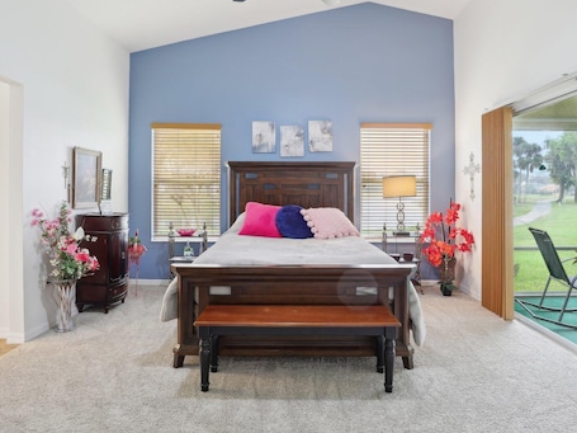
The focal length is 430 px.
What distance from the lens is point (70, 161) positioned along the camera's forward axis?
165 inches

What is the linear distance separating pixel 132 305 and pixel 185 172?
1822mm

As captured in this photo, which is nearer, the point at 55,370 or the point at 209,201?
the point at 55,370

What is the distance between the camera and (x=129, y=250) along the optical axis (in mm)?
5098

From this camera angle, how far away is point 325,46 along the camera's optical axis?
544 cm

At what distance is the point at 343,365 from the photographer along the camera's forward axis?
307 centimetres

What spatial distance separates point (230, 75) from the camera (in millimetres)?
5463

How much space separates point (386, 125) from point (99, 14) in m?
3.52

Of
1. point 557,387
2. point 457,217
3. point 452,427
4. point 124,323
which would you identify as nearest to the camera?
point 452,427

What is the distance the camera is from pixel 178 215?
5638 mm

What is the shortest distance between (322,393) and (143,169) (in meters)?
4.00

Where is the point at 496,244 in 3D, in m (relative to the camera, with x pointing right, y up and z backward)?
(2.06, -0.27, -4.24)

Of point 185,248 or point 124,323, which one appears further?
point 185,248

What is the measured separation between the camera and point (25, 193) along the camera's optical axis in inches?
140

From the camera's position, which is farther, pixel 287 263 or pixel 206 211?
pixel 206 211

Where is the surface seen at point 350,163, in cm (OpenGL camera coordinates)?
(77, 66, -524)

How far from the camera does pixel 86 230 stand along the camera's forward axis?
4324 mm

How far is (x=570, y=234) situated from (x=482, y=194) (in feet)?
3.60

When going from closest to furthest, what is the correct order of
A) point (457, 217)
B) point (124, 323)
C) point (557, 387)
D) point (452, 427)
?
point (452, 427) → point (557, 387) → point (124, 323) → point (457, 217)

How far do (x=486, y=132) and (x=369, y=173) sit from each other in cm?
155

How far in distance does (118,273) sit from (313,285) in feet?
8.10

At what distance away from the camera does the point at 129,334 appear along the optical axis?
3.74 m

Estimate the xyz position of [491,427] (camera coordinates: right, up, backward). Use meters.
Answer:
(1.05, -1.08, -2.26)
